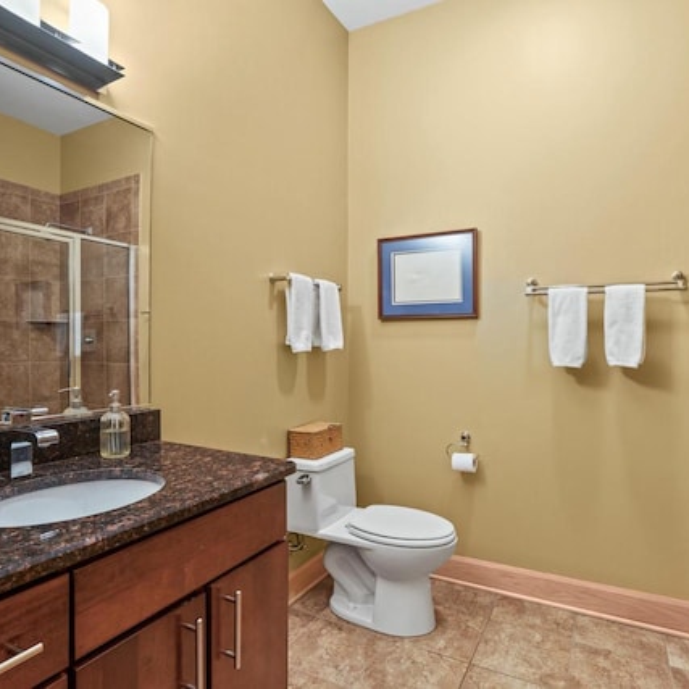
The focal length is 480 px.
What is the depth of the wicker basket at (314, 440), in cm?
215.6
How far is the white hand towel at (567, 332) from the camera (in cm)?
207.2
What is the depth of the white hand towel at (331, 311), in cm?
225.4
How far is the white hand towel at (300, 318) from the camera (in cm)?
210.4
